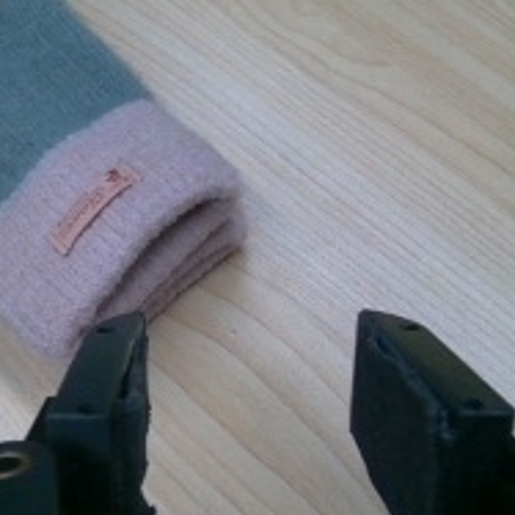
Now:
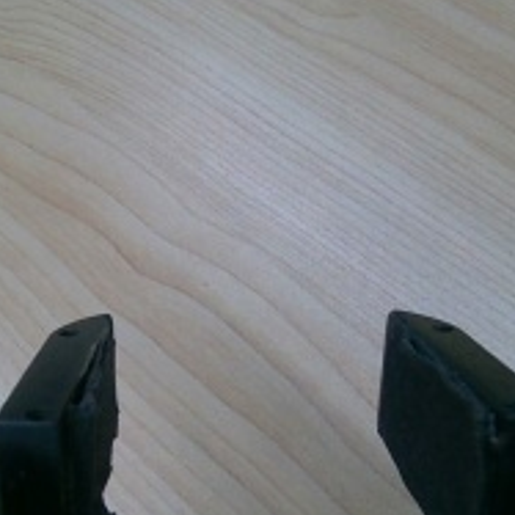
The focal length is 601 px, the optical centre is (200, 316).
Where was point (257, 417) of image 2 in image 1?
[285, 471]
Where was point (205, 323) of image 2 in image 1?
[233, 372]
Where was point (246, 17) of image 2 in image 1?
[276, 56]
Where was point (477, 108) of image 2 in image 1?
[504, 170]
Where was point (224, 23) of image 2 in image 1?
[254, 60]
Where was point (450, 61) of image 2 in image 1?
[478, 120]
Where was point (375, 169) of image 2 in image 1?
[404, 224]
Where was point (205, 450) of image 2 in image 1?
[232, 502]
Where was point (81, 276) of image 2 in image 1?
hidden
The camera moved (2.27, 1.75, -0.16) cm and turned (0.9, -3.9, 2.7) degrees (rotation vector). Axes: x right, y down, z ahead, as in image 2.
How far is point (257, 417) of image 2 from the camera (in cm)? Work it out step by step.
Match in image 1: (285, 471)
Lens distortion: small
With the camera's turn undone = (285, 471) rotated by (-0.9, 3.9, -2.7) degrees = (335, 478)
Disparity in x = 335 - 257 = 78 px
Pixels from centre = 335 - 200 = 135 px
Depth = (focal length · move right - pixels from centre · move ahead) / disparity = (601 · 2.27 - 135 · (-0.16)) / 78 = (1364.27 - (-21.6)) / 78 = 1385.87 / 78 = 17.8 cm
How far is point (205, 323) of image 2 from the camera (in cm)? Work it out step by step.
Match in image 1: (233, 372)
Lens distortion: small
With the camera's turn undone = (233, 372) rotated by (-0.9, 3.9, -2.7) degrees = (277, 379)
Disparity in x = 277 - 205 = 72 px
Pixels from centre = 277 - 200 = 77 px
Depth = (focal length · move right - pixels from centre · move ahead) / disparity = (601 · 2.27 - 77 · (-0.16)) / 72 = (1364.27 - (-12.32)) / 72 = 1376.59 / 72 = 19.1 cm
